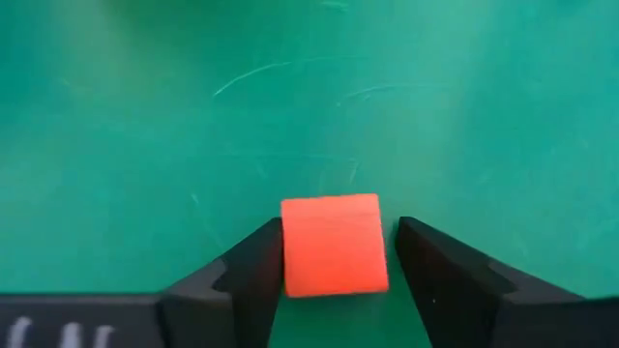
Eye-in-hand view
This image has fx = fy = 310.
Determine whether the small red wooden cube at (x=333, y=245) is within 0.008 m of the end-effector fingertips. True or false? False
